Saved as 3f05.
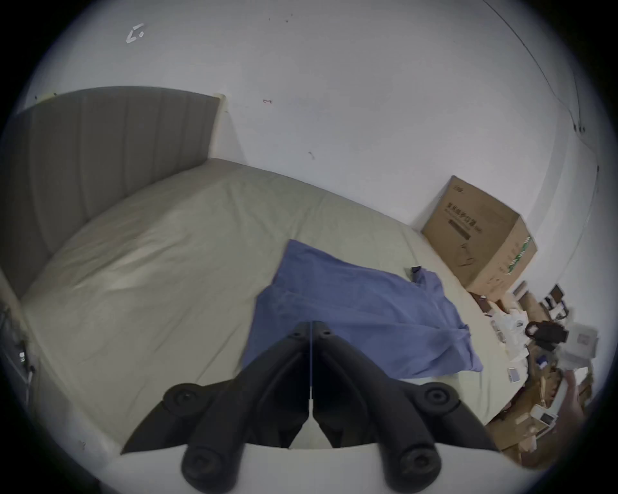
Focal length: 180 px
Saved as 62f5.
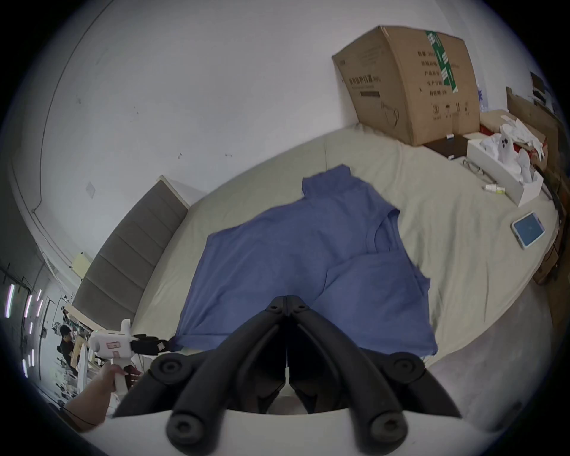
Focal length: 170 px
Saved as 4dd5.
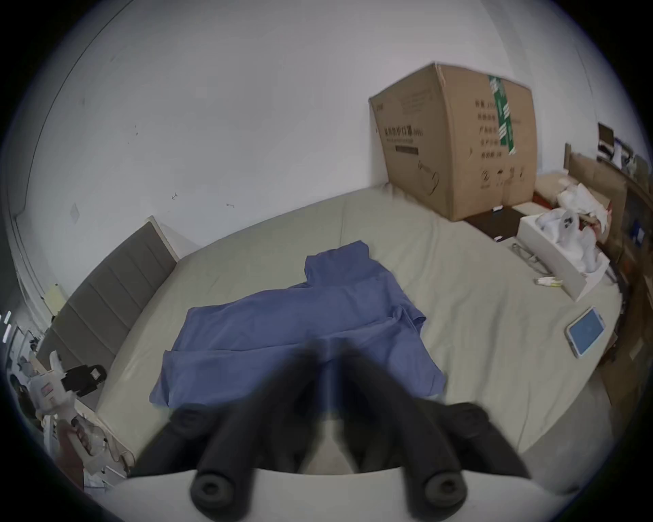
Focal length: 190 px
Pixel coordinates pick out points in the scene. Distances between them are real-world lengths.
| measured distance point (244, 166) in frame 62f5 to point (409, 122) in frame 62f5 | 104.1 cm |
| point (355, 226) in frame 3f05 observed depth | 74.9 cm |
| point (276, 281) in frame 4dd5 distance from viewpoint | 55.1 cm |
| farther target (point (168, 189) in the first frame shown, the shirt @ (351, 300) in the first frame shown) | Point (168, 189) in the first frame shown |
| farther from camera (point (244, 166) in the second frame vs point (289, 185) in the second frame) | Point (244, 166) in the second frame |
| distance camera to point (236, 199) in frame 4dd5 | 100.2 cm |
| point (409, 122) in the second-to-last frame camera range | 44.0 cm |
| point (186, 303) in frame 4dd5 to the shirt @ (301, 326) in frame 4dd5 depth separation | 21.5 cm |
